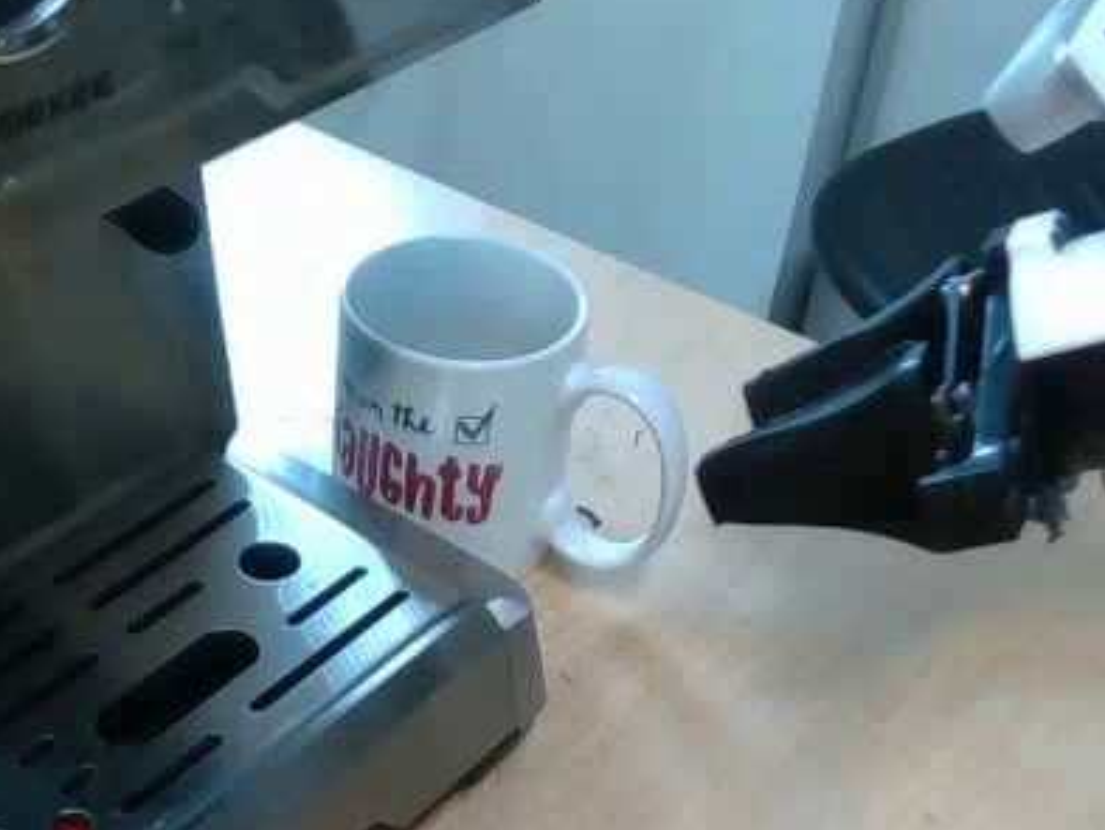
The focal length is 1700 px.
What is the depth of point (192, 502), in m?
0.525
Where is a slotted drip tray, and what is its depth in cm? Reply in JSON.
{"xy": [85, 696], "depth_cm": 45.9}
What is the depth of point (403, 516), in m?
0.561
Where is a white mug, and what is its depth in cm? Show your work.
Position in the image: (465, 378)
Edge pixels: (339, 399), (679, 415)
Apparent span = √((679 - 339)² + (415 - 399)²) = 340 px
Actual span ≈ 10.8 cm
Depth = focal length · actual span / apparent span = 1700 · 10.8 / 340 = 54.0 cm
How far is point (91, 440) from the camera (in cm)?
50.1
